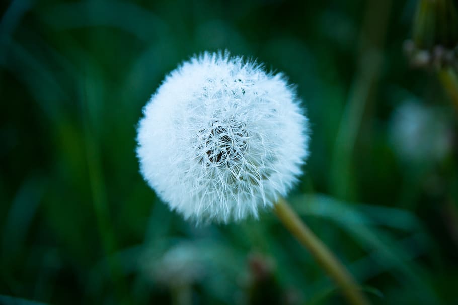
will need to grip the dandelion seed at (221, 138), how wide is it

about 1.8 in

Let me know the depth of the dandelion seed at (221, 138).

about 6.4 in

